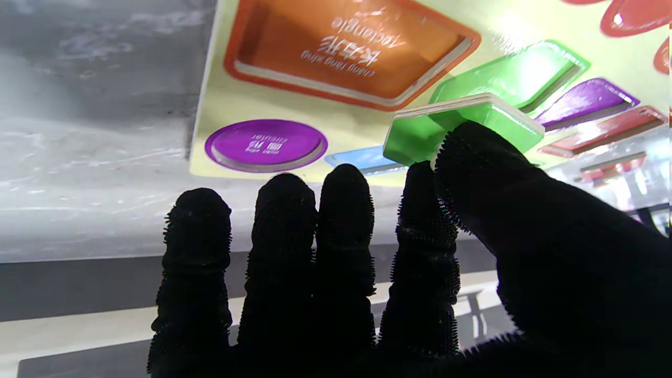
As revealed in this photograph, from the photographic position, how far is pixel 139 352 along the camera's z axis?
33.9cm

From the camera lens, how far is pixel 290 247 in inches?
3.66

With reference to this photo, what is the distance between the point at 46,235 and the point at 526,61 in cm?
32.7

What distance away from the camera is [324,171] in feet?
0.52

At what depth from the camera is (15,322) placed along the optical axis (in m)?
0.29

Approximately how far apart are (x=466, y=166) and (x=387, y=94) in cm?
3.8

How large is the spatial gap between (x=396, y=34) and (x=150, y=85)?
0.07 meters

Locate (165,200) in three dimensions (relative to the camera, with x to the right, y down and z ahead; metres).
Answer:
(-0.106, 0.005, 0.183)

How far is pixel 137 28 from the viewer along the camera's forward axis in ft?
0.21

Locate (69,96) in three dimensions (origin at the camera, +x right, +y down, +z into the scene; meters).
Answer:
(-0.077, -0.028, 0.083)

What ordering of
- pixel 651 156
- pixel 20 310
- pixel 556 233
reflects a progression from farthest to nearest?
pixel 20 310 → pixel 651 156 → pixel 556 233

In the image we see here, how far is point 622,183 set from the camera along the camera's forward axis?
30.5 centimetres

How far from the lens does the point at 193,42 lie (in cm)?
7.1

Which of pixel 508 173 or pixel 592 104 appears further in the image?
pixel 592 104

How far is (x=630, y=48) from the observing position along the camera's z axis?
0.285ft

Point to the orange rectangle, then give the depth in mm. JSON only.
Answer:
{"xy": [346, 47], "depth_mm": 74}

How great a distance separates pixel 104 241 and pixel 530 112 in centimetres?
34.4

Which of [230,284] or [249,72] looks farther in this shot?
[230,284]
